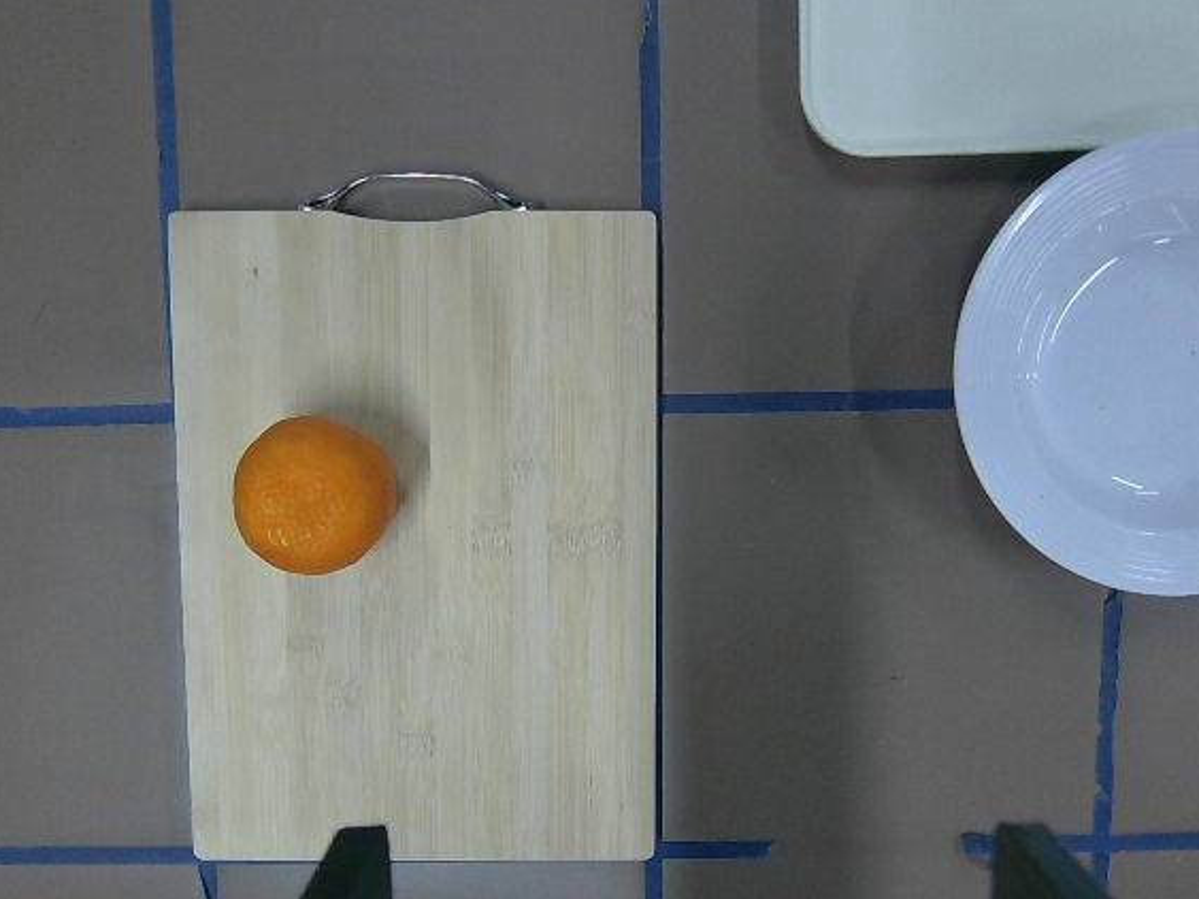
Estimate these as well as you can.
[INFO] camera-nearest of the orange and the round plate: The orange.
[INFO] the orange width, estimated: 6.9 cm.
